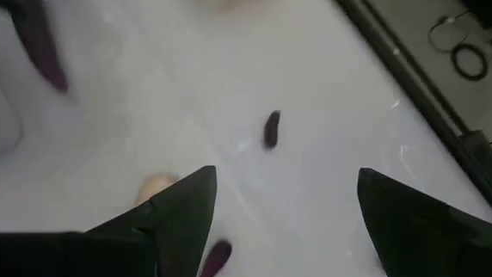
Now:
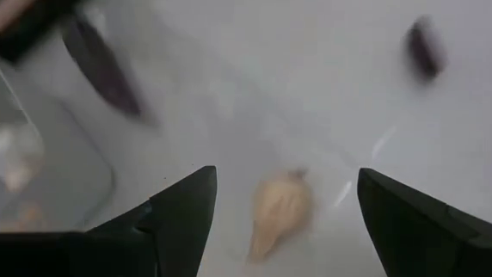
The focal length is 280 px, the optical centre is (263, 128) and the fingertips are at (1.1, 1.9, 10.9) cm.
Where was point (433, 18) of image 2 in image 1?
[284, 113]
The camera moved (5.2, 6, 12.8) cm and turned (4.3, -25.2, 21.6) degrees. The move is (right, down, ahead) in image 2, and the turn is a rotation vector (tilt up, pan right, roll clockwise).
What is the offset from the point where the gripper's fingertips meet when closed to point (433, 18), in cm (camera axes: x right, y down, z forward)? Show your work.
In image 1: (284, 113)
Lens distortion: small
With the camera's turn undone = (284, 113) rotated by (-4.3, 25.2, -21.6) degrees = (413, 100)
Shift in y = 100 - 18 = 82 px
Pixels from centre = 100 - 128 = -28 px
Depth = (focal length * move down - pixels from centre * move ahead) / shift = (280 * 6 - (-28) * 12.8) / 82 = (1680 - (-358.4)) / 82 = 2038.4 / 82 = 24.9 cm
Right of the camera ~ 15.4 cm
Down from the camera ~ -10.0 cm
Offset = (right, down, depth) - fingertips = (15.4, -10.0, 24.9) - (1.1, 1.9, 10.9) = (14.3, -11.9, 14.0) cm
Between the fingers? no
